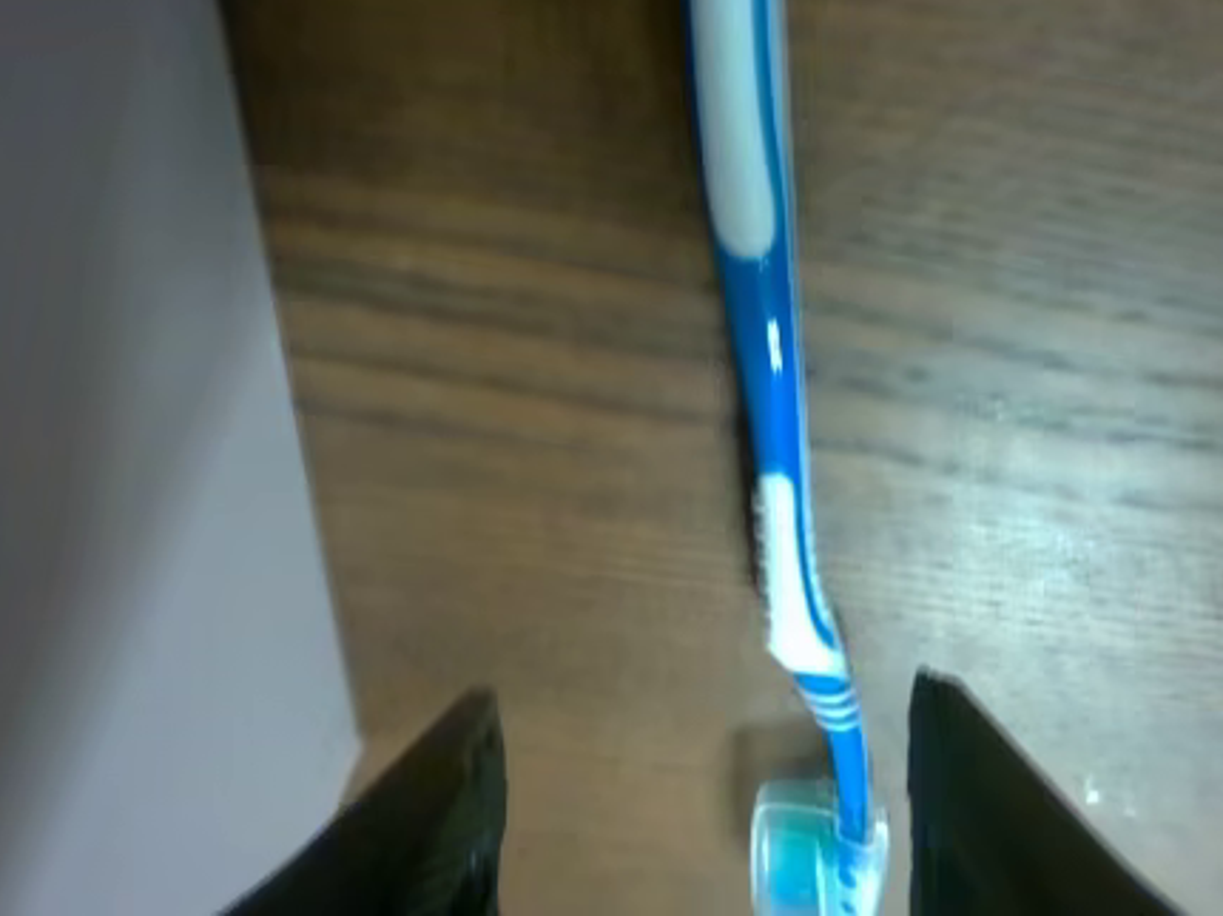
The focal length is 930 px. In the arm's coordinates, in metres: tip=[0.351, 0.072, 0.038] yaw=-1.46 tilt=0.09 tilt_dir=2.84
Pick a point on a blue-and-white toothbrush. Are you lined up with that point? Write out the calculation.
Blue-and-white toothbrush: at (823, 829)
Spot straight below the gripper: (685, 477)
Error right in the image ≈ 0.026 m
Error up in the image ≈ -0.073 m
Image right, in the arm's axes = (cos(yaw), sin(yaw)) = (cos(-1.46), sin(-1.46)) = (0.111, -0.994)
Image up, in the arm's axes = (-sin(yaw), cos(yaw)) = (0.994, 0.111)
Move = error right × image right + error up × image up = 0.026 × (0.111, -0.994) + (-0.073) × (0.994, 0.111) = (-0.070, -0.034) m
New position = tip + move = (0.351, 0.072) + (-0.070, -0.034) = (0.281, 0.038) m
Distance to move = √((-0.070)² + (-0.034)²) = 0.078 m
Lined up (within 0.02 m)? 0.078 ≥ 0.02, so no
